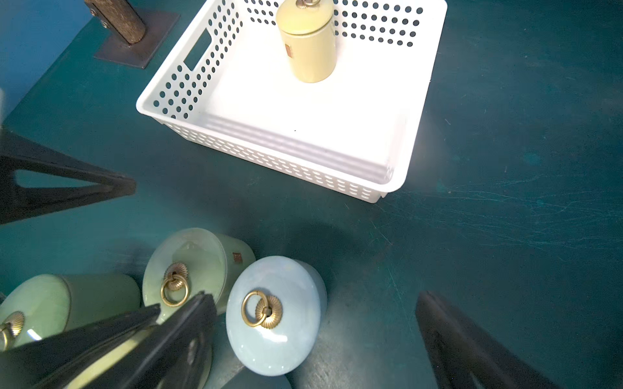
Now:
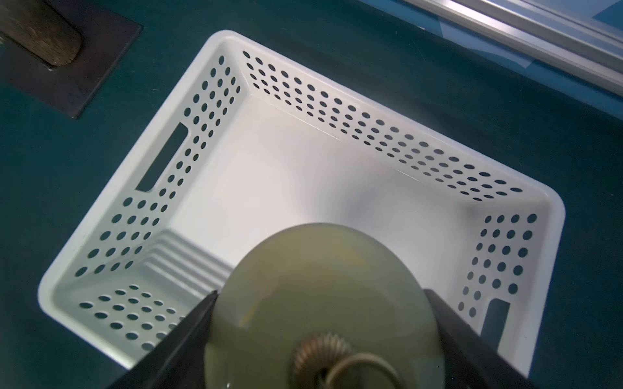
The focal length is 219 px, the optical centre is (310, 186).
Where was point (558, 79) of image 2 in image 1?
out of view
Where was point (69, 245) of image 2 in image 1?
[151, 84]
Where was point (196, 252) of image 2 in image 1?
[221, 122]
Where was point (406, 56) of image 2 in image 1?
out of view
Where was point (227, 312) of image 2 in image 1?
moved
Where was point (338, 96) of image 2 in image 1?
out of view
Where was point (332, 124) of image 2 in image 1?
hidden
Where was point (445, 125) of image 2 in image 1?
hidden
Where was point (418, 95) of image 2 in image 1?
hidden
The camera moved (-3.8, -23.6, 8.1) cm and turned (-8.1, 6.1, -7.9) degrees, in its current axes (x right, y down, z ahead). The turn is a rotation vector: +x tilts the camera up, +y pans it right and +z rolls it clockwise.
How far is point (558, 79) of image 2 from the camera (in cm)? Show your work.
In image 1: out of view, so can't triangulate
Depth ~ 27.3 cm
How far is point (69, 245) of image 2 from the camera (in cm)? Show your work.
In image 1: (151, 84)
Lens distortion: small
Without the rotation = (151, 84) rotated by (8.1, -6.1, 7.9) degrees = (116, 4)
Parallax in y = 4 - 245 = -241 px
Pixels from centre = 4 - 186 = -182 px
Depth = (focal length * move down - pixels from centre * move ahead) / parallax = (219 * (-23.6) - (-182) * 8.1) / (-241) = (-5168.4 - (-1474.2)) / (-241) = -3694.2 / (-241) = 15.3 cm
